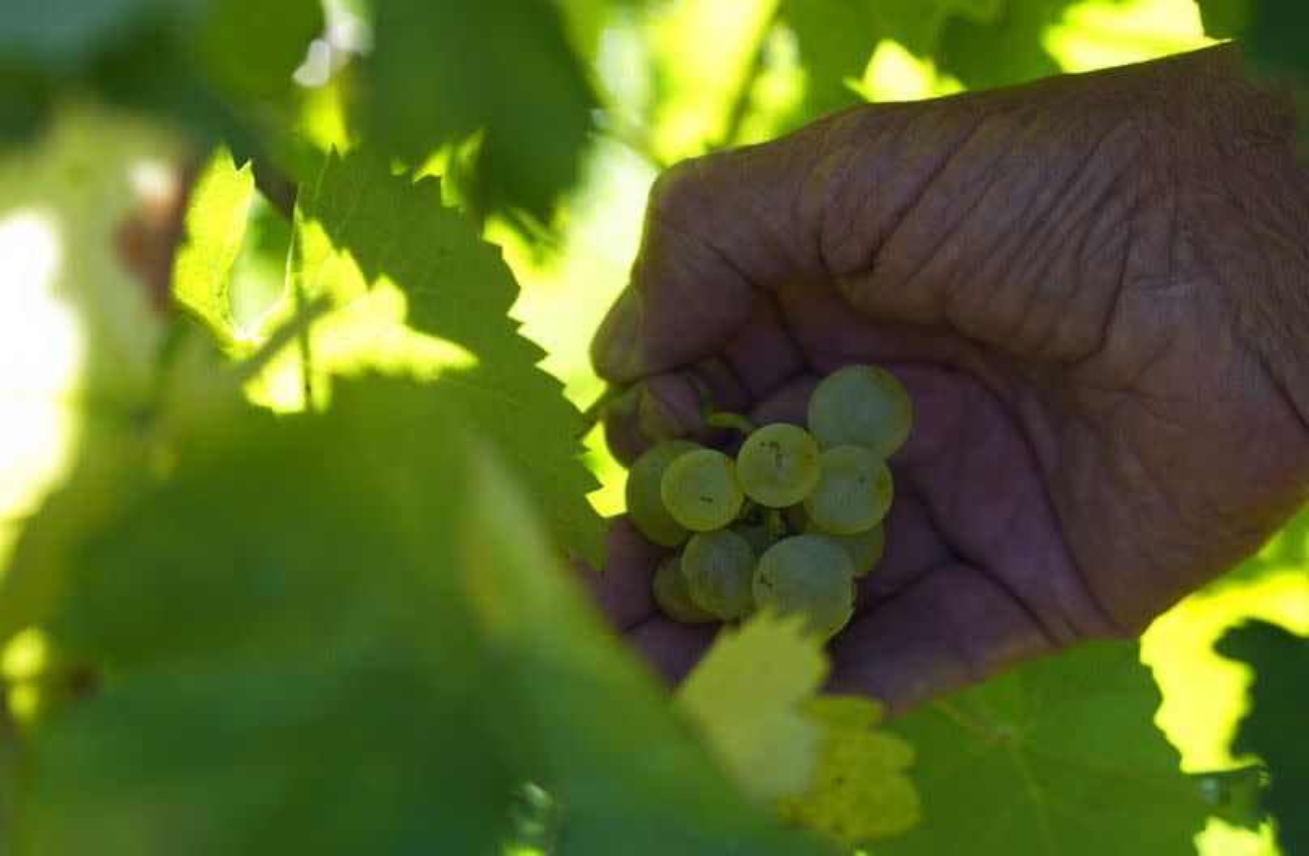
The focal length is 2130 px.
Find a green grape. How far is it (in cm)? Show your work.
Pixel: (807, 581)
Opposite edges: (763, 555), (852, 608)
Span in pixels = √((852 - 763)² + (608 - 555)²) = 104 px
Real span ≈ 1.6 cm
Distance = focal length × real span / span in pixels = 2130 × 1.6 / 104 = 32.8 cm
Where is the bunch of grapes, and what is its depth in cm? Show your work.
Pixel: (776, 508)
Opposite edges: (653, 586), (909, 420)
Span in pixels = √((909 - 653)² + (586 - 420)²) = 305 px
Real span ≈ 4.8 cm
Distance = focal length × real span / span in pixels = 2130 × 4.8 / 305 = 33.5 cm
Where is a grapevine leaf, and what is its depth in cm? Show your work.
Pixel: (443, 318)
Opposite edges: (319, 179), (598, 552)
Span in pixels = √((598 - 319)² + (552 - 179)²) = 466 px
Real span ≈ 6.7 cm
Distance = focal length × real span / span in pixels = 2130 × 6.7 / 466 = 30.6 cm
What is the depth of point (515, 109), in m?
0.221
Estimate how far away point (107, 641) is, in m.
0.212
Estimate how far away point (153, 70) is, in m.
0.203
